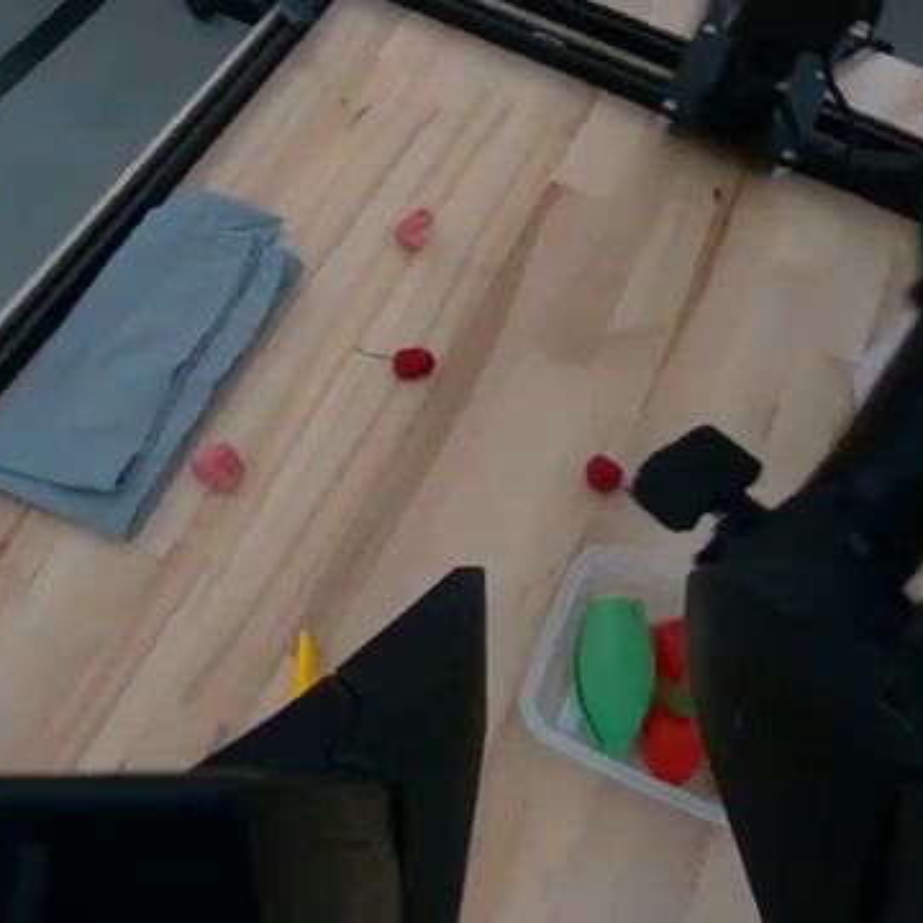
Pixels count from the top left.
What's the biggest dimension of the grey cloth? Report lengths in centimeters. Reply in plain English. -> Based on the photo, the length of the grey cloth is estimated at 24.9 cm.
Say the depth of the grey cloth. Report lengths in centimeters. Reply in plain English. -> The camera is separated from the grey cloth by 53.8 cm.
